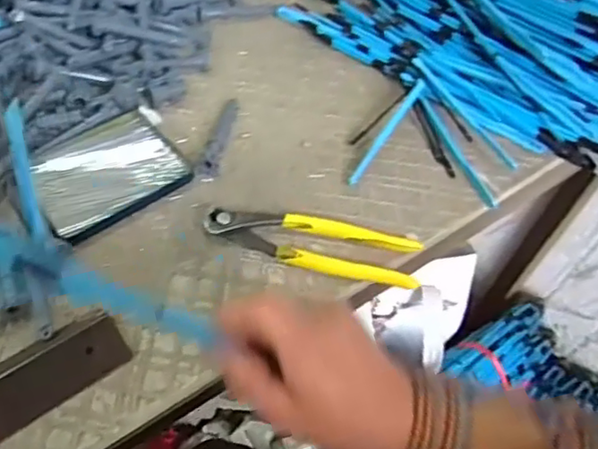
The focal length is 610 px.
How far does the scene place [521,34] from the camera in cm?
58.8

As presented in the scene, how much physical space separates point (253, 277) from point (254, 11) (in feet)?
1.155

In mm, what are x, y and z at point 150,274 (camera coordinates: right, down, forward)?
(-112, 38, 448)

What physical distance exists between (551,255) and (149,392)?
68.6cm

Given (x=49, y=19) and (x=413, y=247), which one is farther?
(x=49, y=19)

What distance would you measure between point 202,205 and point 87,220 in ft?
0.309

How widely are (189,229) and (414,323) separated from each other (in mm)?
498

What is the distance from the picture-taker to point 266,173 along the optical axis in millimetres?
530

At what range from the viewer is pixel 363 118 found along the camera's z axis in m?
0.586

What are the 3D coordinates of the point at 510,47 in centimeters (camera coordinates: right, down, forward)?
(18.9, -16.0, 59.1)

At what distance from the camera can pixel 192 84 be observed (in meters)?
0.584

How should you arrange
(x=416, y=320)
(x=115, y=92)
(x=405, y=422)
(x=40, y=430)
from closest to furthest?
(x=405, y=422) → (x=40, y=430) → (x=115, y=92) → (x=416, y=320)

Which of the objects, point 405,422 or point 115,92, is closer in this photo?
point 405,422

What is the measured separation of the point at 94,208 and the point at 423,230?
0.879 feet

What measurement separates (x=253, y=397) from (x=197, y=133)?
0.310 m

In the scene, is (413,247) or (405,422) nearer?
(405,422)

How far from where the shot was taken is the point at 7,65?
1.773 ft

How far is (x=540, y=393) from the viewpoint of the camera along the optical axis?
2.977 feet

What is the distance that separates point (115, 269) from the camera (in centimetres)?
44.5

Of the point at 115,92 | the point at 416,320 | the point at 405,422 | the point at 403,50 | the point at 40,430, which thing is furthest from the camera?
the point at 416,320

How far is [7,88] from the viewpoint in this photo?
55.0cm

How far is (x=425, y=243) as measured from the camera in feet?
1.655

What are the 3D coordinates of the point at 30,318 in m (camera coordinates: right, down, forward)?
(-0.190, 0.067, 0.407)
